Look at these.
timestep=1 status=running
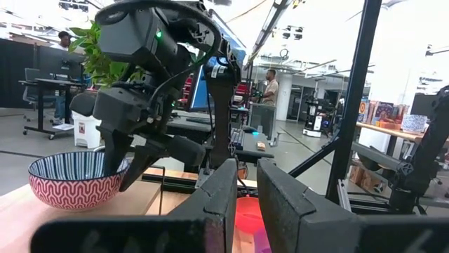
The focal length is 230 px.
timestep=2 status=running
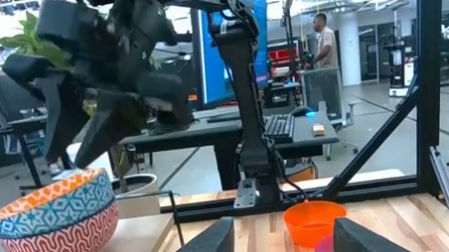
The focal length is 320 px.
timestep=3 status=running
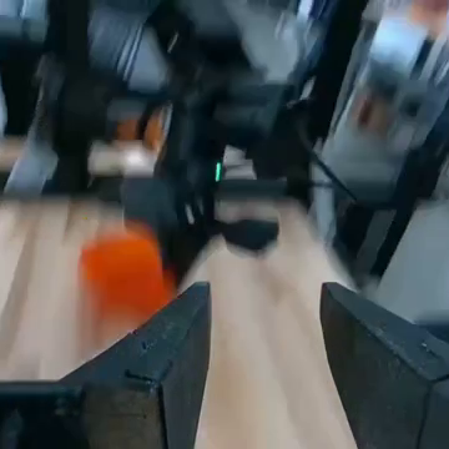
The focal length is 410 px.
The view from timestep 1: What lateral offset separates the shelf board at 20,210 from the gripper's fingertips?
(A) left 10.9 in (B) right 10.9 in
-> A
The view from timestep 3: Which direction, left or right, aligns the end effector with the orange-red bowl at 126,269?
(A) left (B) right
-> A
